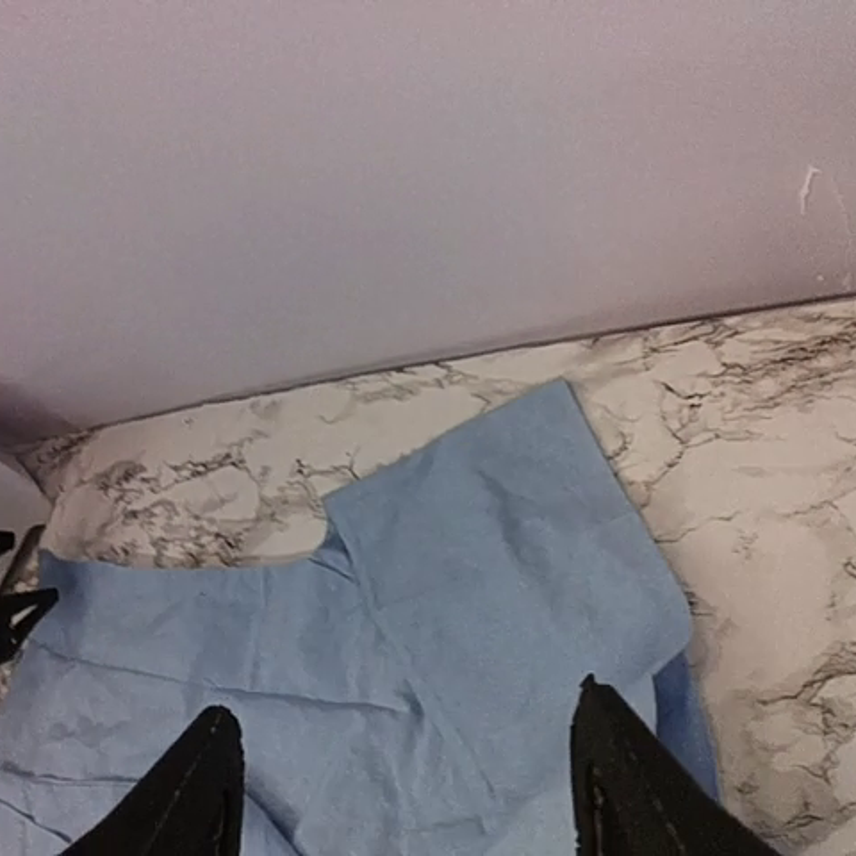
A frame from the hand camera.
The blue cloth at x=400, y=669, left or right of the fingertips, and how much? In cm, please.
right 0.7 cm
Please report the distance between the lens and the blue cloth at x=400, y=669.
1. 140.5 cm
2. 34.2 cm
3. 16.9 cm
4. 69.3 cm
2
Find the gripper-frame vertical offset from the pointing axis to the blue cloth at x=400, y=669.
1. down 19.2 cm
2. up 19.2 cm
1
